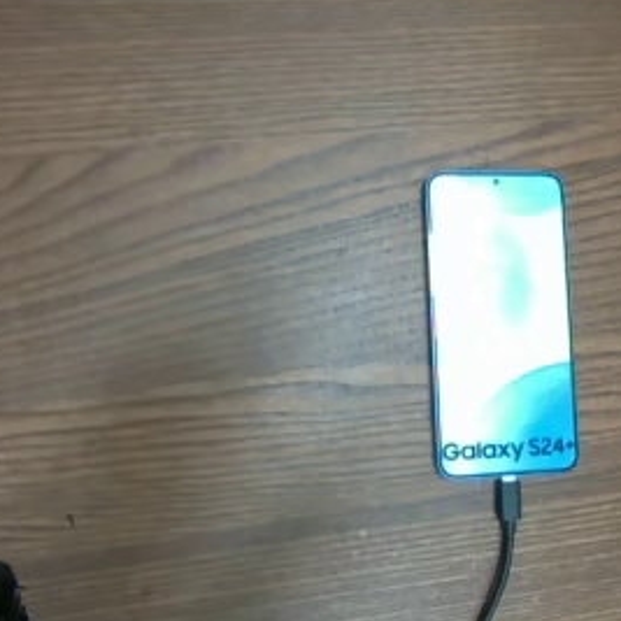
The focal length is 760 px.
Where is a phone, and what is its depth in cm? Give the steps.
Pixel: (494, 210)
Edge pixels: (492, 172), (508, 472)
Span in the image = sqrt((508 - 492)^2 + (472 - 172)^2) = 300 px
Physical span: about 15.8 cm
Distance from the camera = focal length * physical span / span in the image = 760 * 15.8 / 300 = 40.0 cm
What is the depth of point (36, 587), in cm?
35.8
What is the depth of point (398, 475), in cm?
39.1
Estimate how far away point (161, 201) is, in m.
0.381
